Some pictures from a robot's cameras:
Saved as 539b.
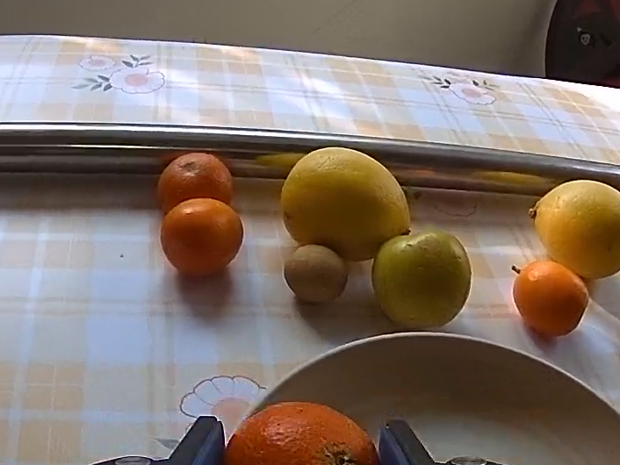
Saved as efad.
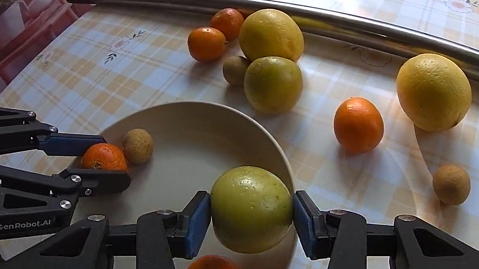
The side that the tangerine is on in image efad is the right.
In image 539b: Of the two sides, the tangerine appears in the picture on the left.
